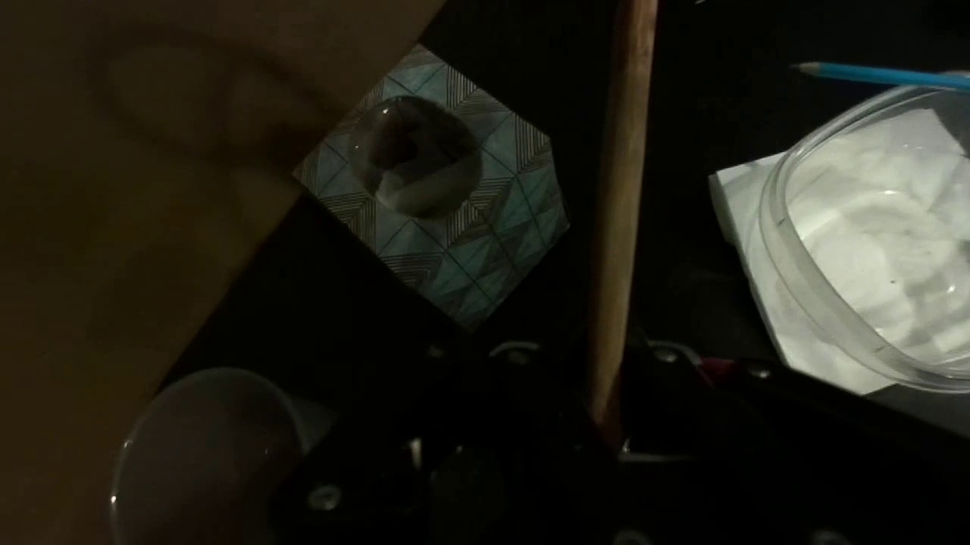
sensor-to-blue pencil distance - 12 inches
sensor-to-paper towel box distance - 12 inches
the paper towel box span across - 4 inches
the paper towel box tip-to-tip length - 6 inches
